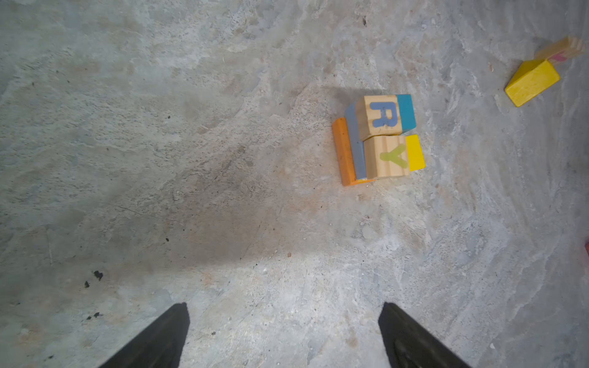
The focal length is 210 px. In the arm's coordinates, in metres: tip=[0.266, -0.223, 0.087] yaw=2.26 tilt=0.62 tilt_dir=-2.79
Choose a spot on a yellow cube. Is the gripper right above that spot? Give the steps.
Yellow cube: at (526, 81)
Going straight down, the gripper lands at: (259, 272)
Error right in the image ≈ 0.315 m
Error up in the image ≈ 0.194 m
Image right, in the arm's axes = (cos(yaw), sin(yaw)) = (cos(2.26), sin(2.26)) = (-0.636, 0.772)
Image up, in the arm's axes = (-sin(yaw), cos(yaw)) = (-0.772, -0.636)
Move = error right × image right + error up × image up = 0.315 × (-0.636, 0.772) + 0.194 × (-0.772, -0.636) = (-0.350, 0.120) m
New position = tip + move = (0.266, -0.223) + (-0.350, 0.120) = (-0.084, -0.103) m
Distance to move = √((-0.350)² + 0.120²) = 0.370 m
Lined up (within 0.02 m)? 0.370 ≥ 0.02, so no
